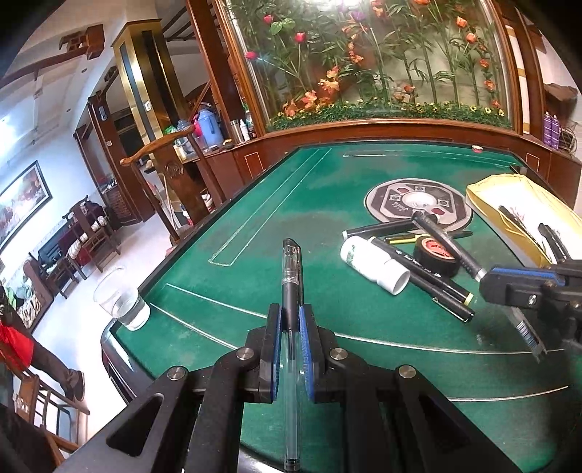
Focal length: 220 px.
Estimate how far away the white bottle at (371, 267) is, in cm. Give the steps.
True size ≈ 3.2 cm
Opposite edges: (365, 277), (383, 251)
Size in the image = √((383 - 365)² + (277 - 251)²) = 32 px
Depth = focal length × true size / size in the image = 220 × 3.2 / 32 = 22.0 cm
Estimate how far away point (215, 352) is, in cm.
21.0
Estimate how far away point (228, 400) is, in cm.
5.5
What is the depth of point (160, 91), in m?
1.519
